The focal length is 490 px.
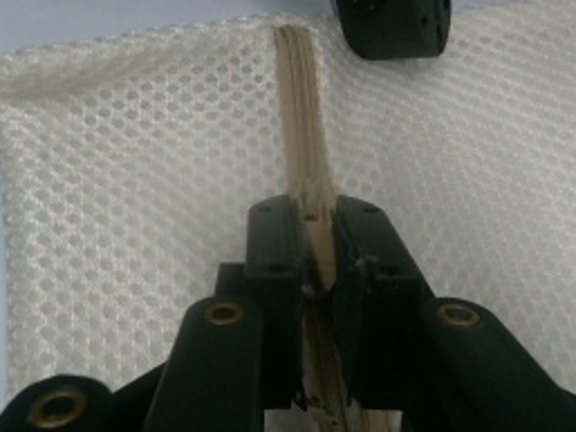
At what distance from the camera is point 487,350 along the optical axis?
63 millimetres

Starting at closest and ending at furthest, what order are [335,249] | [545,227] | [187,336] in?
[187,336] → [335,249] → [545,227]

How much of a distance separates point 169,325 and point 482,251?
0.068 m

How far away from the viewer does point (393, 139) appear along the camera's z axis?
124 mm

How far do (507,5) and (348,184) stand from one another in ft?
0.280

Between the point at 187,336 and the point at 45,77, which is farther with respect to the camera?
the point at 45,77

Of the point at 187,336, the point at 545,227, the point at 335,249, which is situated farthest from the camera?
the point at 545,227

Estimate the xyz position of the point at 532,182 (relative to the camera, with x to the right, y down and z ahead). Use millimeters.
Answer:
(65, -9, 134)

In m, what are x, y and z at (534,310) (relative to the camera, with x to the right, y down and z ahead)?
(0.051, 0.019, 0.103)

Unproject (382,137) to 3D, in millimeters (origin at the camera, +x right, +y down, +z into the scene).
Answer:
(23, -19, 121)

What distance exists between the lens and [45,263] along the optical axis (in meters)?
0.095

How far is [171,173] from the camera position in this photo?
0.356 feet

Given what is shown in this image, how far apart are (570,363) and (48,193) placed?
111 millimetres

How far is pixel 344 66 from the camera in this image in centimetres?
12.8

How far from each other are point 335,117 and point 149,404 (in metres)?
0.079

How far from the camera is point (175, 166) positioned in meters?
0.109

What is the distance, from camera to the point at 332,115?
4.66 inches

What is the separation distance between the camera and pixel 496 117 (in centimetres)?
13.9

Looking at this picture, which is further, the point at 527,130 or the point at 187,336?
the point at 527,130

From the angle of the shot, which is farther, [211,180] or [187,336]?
[211,180]

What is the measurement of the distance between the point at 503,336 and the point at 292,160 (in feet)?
0.201

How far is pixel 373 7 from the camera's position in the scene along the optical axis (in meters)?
0.125
